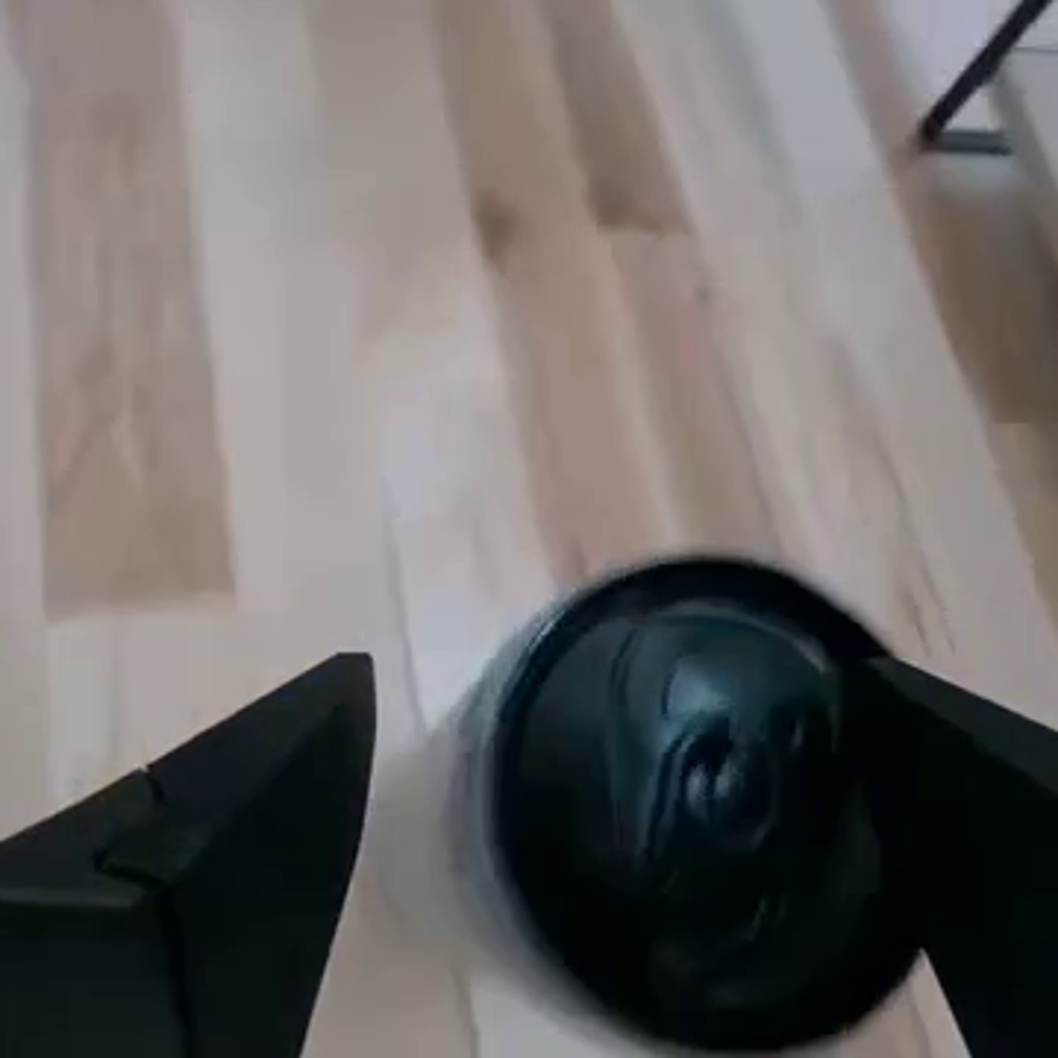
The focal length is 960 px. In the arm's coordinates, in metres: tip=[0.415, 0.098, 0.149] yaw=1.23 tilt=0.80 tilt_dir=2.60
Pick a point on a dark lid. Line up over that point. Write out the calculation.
Dark lid: at (683, 841)
Going straight down, the gripper lands at: (620, 697)
Error right in the picture: about 0.005 m
Error up in the picture: about -0.016 m
Picture right, in the arm's axes = (cos(yaw), sin(yaw)) = (cos(1.23), sin(1.23)) = (0.334, 0.942)
Picture up, in the arm's axes = (-sin(yaw), cos(yaw)) = (-0.942, 0.334)
Move = error right * picture right + error up * picture up = 0.005 * (0.334, 0.942) + (-0.016) * (-0.942, 0.334) = (0.017, -0.001) m
Goal = tip + move = (0.415, 0.098) + (0.017, -0.001) = (0.432, 0.097) m
Length of the move = sqrt(0.017^2 + (-0.001)^2) = 0.017 m
Lined up before moving (within 0.02 m)? 0.017 < 0.02, so yes
